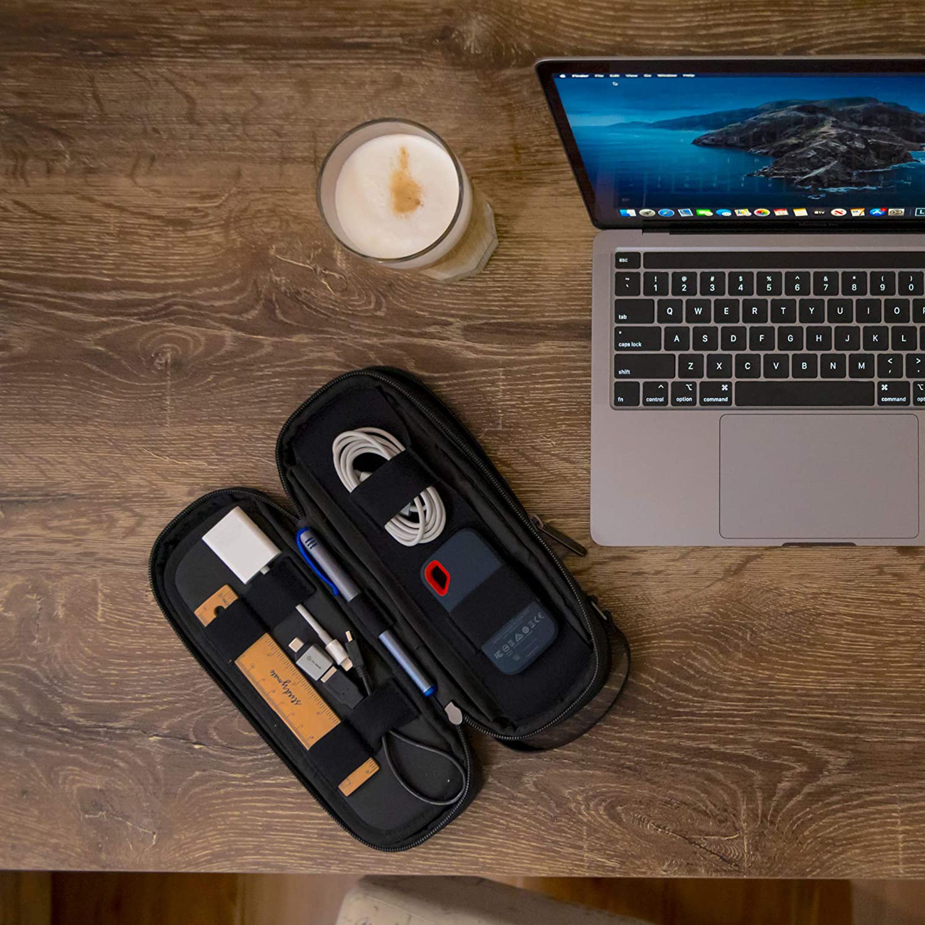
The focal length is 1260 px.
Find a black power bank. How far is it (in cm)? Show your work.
Location: (489, 602)
Edges: (441, 547), (535, 660)
Size in the image = √((535 - 441)² + (660 - 547)²) = 147 px
Actual size ≈ 9.7 cm
Distance = focal length · actual size / size in the image = 1260 · 9.7 / 147 = 83.1 cm
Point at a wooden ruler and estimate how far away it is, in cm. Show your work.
Location: (285, 690)
Edges: (209, 597), (363, 782)
Size in the image = √((363 - 209)² + (782 - 597)²) = 241 px
Actual size ≈ 16.3 cm
Distance = focal length · actual size / size in the image = 1260 · 16.3 / 241 = 85.2 cm
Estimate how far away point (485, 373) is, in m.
0.867
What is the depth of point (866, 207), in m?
0.813
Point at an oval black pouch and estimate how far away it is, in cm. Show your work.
Location: (461, 645)
Edges: (299, 408), (521, 748)
Size in the image = √((521 - 299)² + (748 - 408)²) = 406 px
Actual size ≈ 27.4 cm
Distance = focal length · actual size / size in the image = 1260 · 27.4 / 406 = 85.0 cm
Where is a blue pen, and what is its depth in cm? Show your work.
Location: (359, 604)
Edges: (300, 530), (433, 693)
Size in the image = √((433 - 300)² + (693 - 530)²) = 210 px
Actual size ≈ 14.2 cm
Distance = focal length · actual size / size in the image = 1260 · 14.2 / 210 = 85.2 cm
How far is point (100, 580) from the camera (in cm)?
88.2
